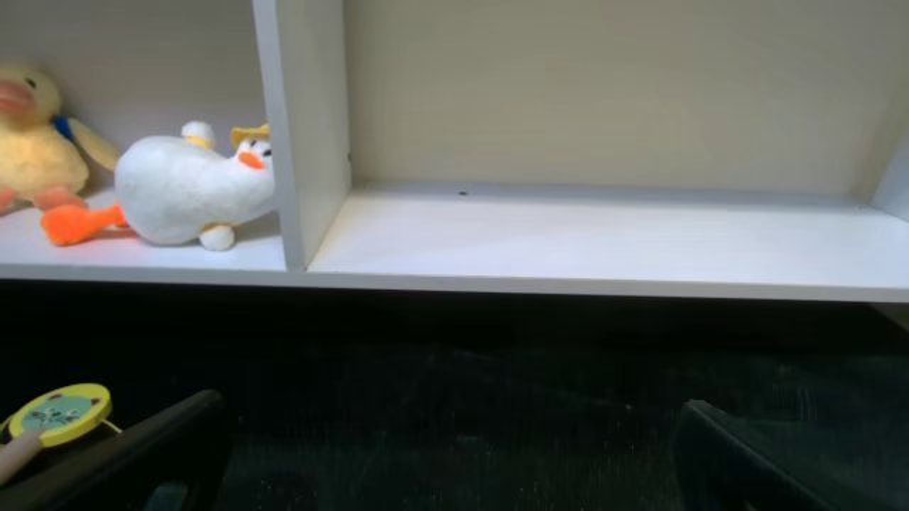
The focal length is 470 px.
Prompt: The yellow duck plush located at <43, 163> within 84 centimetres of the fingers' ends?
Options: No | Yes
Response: Yes

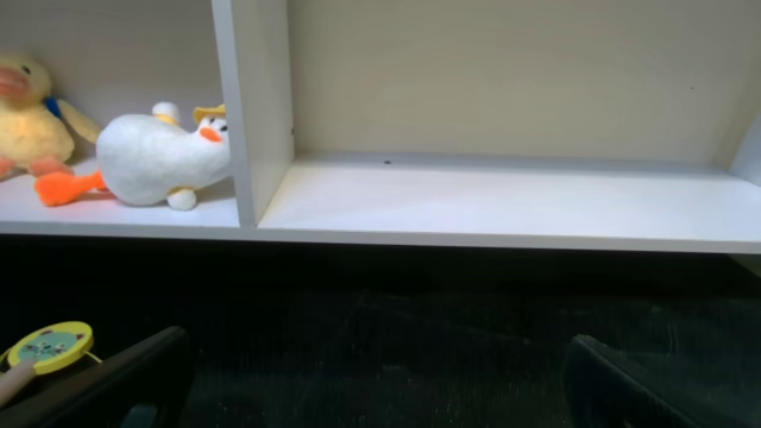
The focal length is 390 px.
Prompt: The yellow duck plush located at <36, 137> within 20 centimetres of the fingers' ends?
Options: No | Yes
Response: No

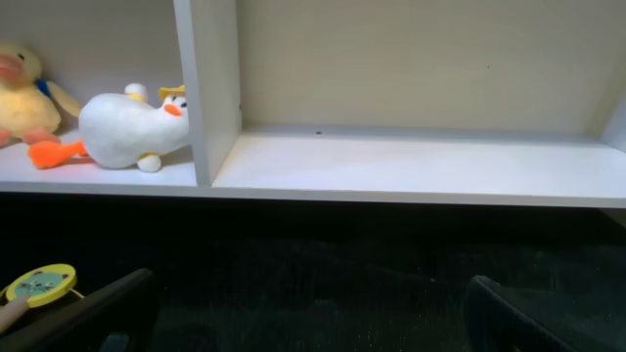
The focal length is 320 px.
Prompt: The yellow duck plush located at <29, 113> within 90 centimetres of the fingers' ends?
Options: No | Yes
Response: Yes

